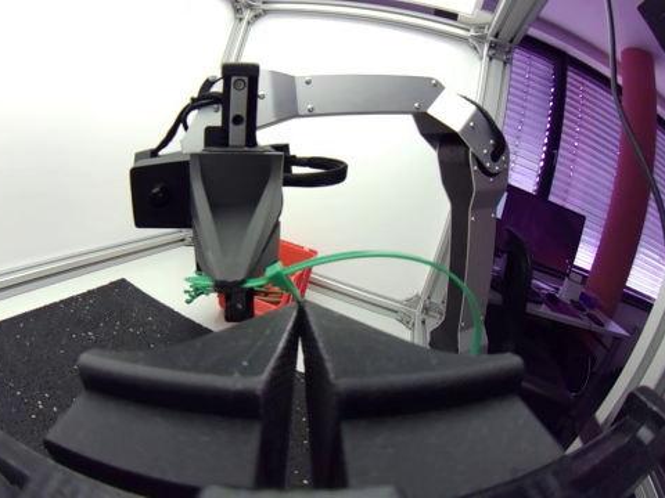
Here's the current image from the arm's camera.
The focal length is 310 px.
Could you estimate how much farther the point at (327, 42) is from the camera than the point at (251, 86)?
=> 57 cm
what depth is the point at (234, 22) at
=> 74 cm
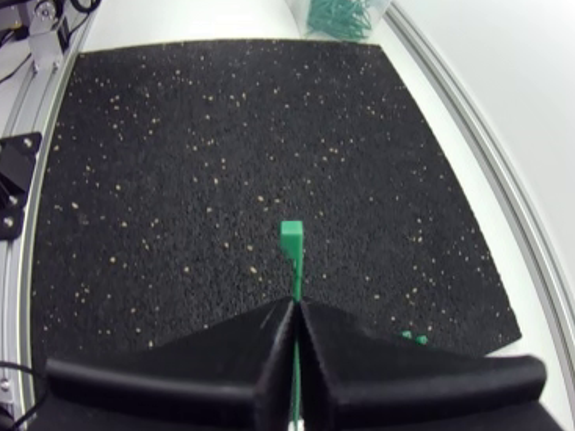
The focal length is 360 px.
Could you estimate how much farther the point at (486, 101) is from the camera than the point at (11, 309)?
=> 28 cm
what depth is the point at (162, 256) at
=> 37 cm
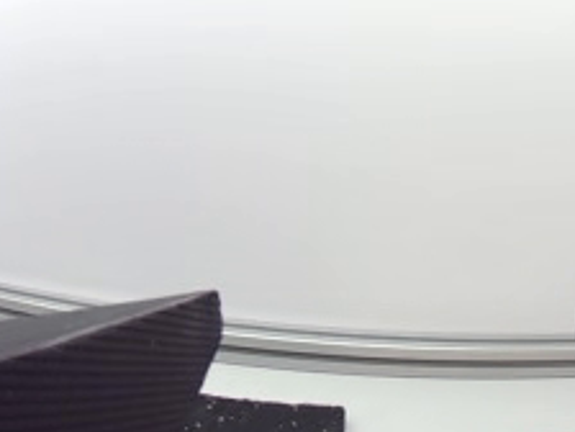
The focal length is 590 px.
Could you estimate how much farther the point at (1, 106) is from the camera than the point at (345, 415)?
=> 9 cm
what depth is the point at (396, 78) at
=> 58 cm
